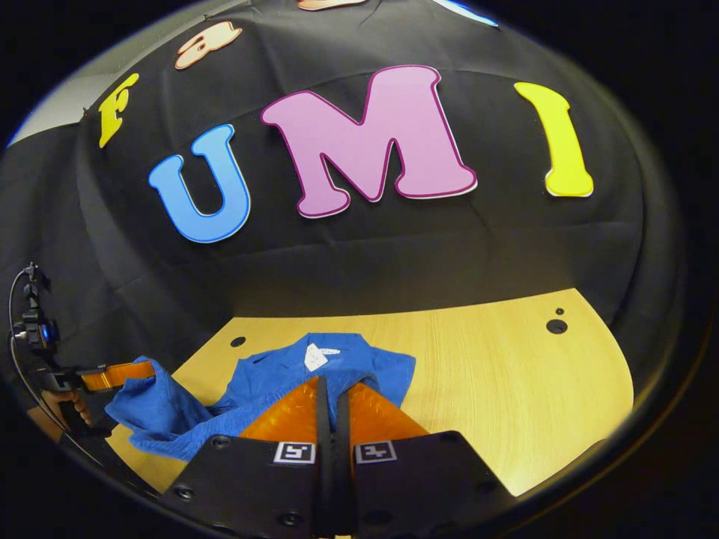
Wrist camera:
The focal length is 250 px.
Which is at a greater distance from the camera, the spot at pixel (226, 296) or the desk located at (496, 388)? The spot at pixel (226, 296)
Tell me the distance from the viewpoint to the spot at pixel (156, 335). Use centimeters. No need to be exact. 68 centimeters
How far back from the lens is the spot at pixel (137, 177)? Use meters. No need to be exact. 0.45 meters
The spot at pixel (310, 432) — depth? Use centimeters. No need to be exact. 7 centimeters
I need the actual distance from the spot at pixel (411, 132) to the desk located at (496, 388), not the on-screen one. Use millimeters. 519 millimeters
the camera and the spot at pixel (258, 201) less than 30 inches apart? Yep
